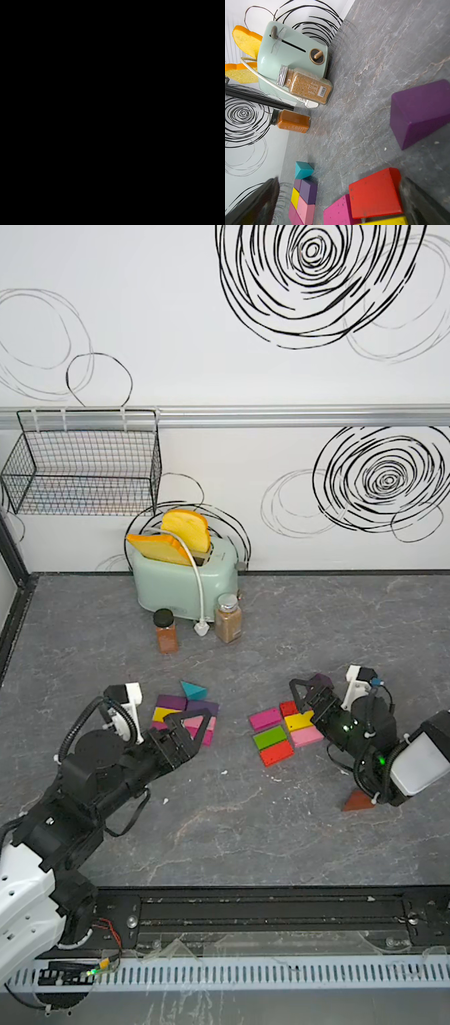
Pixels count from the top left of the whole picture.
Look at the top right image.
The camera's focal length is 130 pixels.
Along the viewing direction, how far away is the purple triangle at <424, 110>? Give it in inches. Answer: About 3.3 inches
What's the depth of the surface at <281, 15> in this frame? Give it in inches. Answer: About 15.7 inches
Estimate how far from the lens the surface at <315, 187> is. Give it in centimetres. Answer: About 24.1 centimetres
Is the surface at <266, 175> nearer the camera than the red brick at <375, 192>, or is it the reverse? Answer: The red brick at <375, 192>
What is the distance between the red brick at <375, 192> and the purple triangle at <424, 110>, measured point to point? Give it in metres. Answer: About 0.075 metres
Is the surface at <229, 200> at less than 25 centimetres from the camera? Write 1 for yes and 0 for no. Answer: 0
